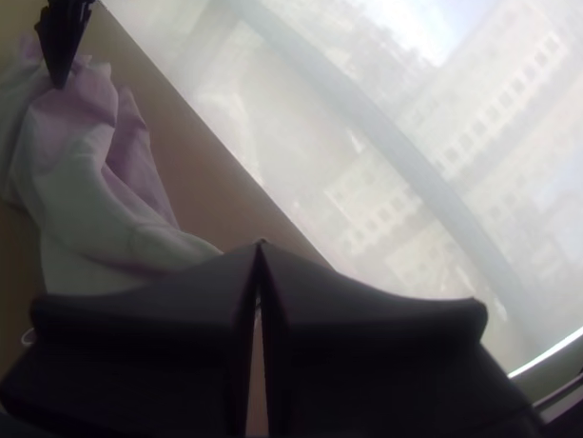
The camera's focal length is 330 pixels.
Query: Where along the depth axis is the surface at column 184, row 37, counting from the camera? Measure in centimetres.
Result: 76.3
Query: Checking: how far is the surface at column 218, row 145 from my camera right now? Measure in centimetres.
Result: 58.3
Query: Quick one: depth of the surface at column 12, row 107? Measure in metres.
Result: 0.255
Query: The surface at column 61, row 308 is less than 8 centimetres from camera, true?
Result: yes
